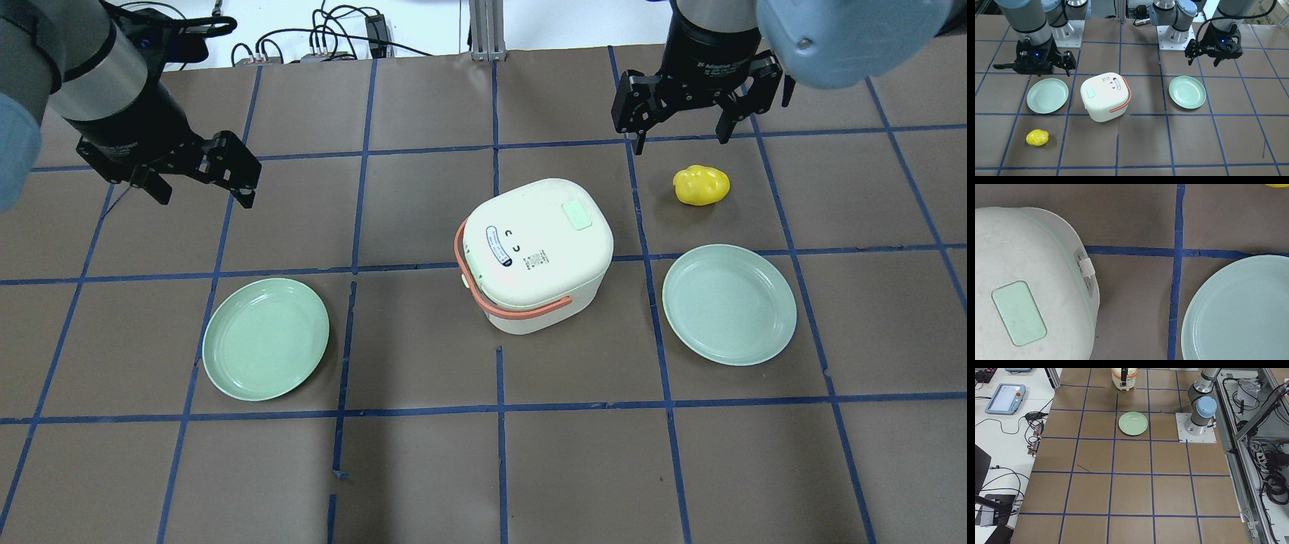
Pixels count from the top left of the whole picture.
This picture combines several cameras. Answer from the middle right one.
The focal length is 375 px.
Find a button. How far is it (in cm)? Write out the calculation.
Position in the image: (1019, 313)
Endpoints: (1006, 285), (1032, 342)
Span in the image = √((1032 - 1006)² + (342 - 285)²) = 63 px
Physical span ≈ 4.6 cm
Distance = focal length × physical span / span in the image = 375 × 4.6 / 63 = 27.4 cm
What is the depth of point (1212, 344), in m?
0.469
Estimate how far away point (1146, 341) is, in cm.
47.3
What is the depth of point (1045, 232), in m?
0.281
